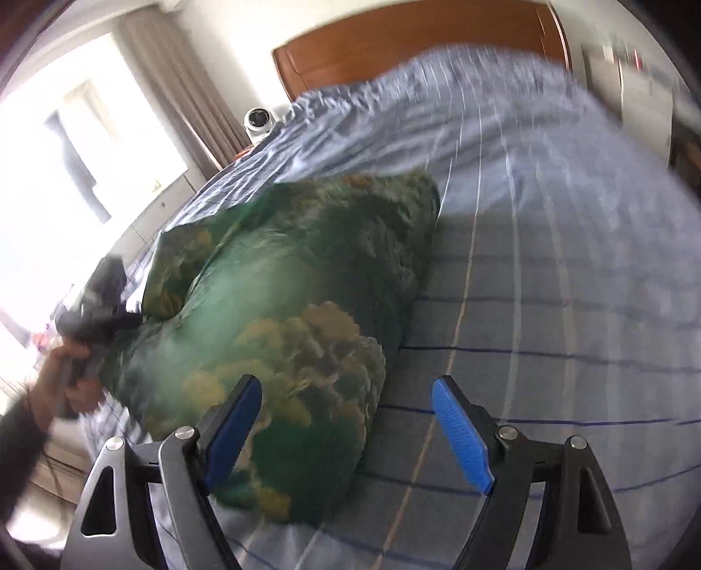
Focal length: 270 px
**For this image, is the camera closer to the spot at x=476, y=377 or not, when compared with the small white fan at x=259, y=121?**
Yes.

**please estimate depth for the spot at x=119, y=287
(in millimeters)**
236 mm.

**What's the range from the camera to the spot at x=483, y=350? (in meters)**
0.175 m.

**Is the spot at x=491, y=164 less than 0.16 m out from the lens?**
No.

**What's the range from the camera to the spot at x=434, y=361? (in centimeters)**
18.6 cm.

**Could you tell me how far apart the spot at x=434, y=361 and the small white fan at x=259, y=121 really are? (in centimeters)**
219.0 cm.

